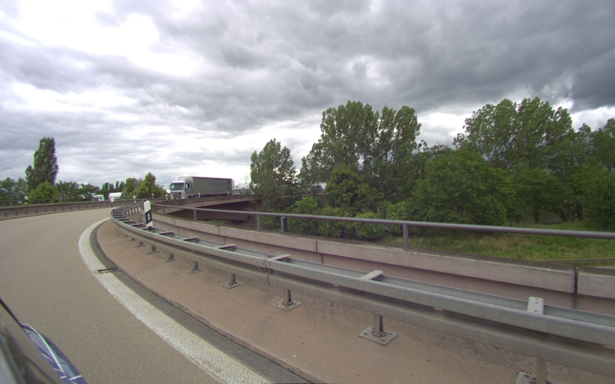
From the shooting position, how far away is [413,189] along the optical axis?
191 feet

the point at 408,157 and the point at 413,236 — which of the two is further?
the point at 408,157

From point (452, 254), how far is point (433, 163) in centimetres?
1145

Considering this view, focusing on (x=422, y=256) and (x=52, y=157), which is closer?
(x=422, y=256)

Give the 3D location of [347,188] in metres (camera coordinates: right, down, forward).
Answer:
(7.04, -0.45, 50.05)

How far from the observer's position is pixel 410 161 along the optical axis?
179ft

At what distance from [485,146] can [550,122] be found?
1035 centimetres

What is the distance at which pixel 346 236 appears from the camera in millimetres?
50782

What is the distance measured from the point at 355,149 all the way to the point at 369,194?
11.0m

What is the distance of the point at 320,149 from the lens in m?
62.9

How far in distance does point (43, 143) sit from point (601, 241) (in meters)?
98.1

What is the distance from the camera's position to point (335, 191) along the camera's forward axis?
4964 centimetres

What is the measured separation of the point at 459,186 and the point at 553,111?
2887cm

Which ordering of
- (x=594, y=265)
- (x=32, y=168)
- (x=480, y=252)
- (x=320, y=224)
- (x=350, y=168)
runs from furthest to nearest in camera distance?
(x=32, y=168)
(x=350, y=168)
(x=320, y=224)
(x=480, y=252)
(x=594, y=265)

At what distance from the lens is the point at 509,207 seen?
1848 inches

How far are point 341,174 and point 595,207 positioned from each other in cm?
3506

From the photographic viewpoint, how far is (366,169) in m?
55.7

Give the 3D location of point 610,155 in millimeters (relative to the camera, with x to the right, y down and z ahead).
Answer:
(51896, -5857, 53839)

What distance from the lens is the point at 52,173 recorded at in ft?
226

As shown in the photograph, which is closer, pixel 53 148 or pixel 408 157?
pixel 408 157

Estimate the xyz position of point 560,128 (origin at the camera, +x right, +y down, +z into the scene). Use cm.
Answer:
(4368, -1036, 5426)

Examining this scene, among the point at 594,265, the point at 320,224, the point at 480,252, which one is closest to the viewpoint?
the point at 594,265

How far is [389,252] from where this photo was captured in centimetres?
4103
